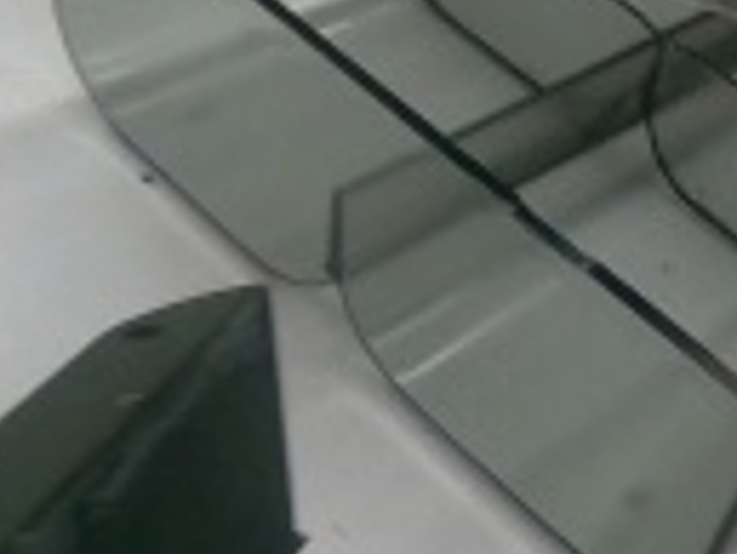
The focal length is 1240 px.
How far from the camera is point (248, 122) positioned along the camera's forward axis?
158 mm

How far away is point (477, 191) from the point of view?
0.415ft

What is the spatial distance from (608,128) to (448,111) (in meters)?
0.03

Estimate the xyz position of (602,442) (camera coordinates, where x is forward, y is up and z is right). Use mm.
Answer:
(132, -18, 25)

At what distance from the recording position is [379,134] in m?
0.14

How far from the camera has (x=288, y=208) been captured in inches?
6.38

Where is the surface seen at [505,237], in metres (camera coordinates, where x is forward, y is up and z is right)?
(0.126, 0.004, 0.014)

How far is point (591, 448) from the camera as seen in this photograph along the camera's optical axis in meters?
0.14

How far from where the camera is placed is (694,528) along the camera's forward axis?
126 millimetres

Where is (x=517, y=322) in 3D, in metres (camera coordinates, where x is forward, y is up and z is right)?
(0.133, -0.005, 0.016)

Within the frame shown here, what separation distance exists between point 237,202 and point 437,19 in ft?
0.21

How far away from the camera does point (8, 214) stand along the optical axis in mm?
180

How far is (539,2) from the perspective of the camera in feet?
0.73

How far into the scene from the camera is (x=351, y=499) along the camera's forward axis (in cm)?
15.1
